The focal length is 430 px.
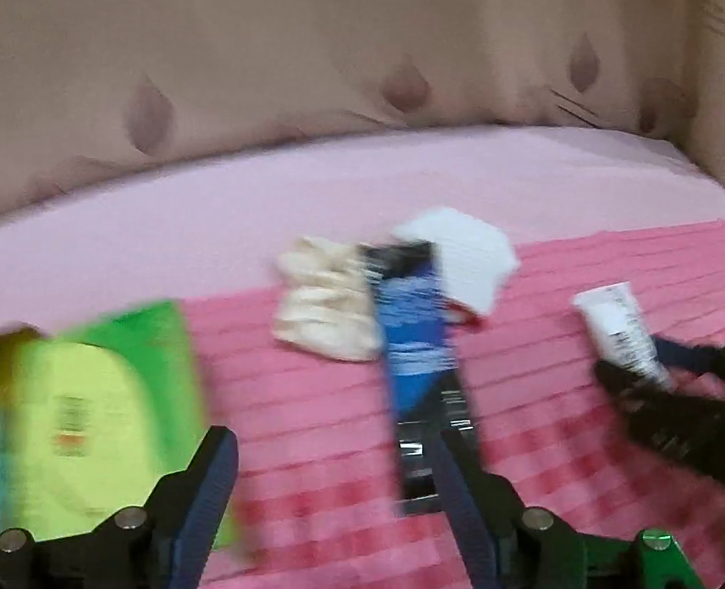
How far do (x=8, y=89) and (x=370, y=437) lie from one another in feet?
1.600

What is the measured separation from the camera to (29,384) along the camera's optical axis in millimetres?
161

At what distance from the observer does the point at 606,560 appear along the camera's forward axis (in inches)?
2.43

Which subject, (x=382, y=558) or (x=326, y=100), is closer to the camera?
(x=382, y=558)

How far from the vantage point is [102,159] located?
0.389 meters

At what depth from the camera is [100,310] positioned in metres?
0.282

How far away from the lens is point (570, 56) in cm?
44.1

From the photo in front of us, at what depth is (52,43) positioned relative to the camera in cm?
28.4

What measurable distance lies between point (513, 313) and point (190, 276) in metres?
0.239

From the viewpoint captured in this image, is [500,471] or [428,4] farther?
[428,4]

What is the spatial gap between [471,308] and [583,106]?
441mm

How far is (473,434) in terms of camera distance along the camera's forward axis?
0.208m

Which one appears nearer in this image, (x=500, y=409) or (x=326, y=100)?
(x=500, y=409)

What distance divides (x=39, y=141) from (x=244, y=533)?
1.482 feet

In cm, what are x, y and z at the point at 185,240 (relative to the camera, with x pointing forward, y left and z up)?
(33.9, 15.0, 4.8)

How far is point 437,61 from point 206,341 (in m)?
0.368

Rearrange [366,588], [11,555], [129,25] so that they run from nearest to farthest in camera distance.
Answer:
[11,555] < [366,588] < [129,25]

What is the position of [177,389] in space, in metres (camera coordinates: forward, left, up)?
(0.166, 0.079, -0.040)

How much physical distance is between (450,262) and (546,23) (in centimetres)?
37.0

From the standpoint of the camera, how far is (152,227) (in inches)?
13.92

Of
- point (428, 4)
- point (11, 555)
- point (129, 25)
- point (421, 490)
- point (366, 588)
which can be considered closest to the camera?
point (11, 555)

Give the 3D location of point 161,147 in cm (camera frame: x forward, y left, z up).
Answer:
(40.3, 21.3, 16.2)

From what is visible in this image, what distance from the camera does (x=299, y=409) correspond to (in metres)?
0.229
